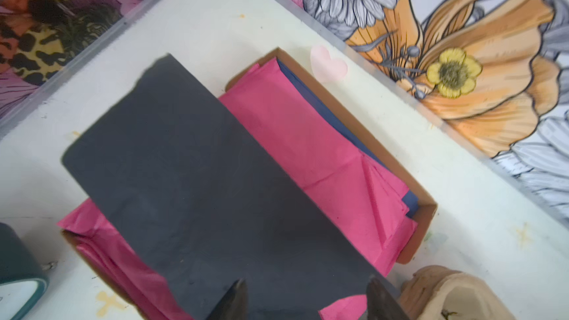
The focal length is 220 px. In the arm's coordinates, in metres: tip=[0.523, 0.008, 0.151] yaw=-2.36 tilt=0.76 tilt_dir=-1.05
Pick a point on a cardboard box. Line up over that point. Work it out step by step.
Cardboard box: at (422, 217)
Where the gripper would land: (274, 259)
Error right in the picture ~ 0.134 m
Error up in the picture ~ 0.034 m
Picture right, in the arm's axes = (cos(yaw), sin(yaw)) = (cos(-2.36), sin(-2.36)) = (-0.710, -0.704)
Picture up, in the arm's axes = (-sin(yaw), cos(yaw)) = (0.704, -0.710)
Move = error right * picture right + error up * picture up = 0.134 * (-0.710, -0.704) + 0.034 * (0.704, -0.710) = (-0.071, -0.118) m
Goal = tip + move = (0.523, 0.008) + (-0.071, -0.118) = (0.452, -0.110) m
Distance to move = sqrt((-0.071)**2 + (-0.118)**2) = 0.138 m
Lined up before the move (within 0.02 m)? 0.138 >= 0.02, so no
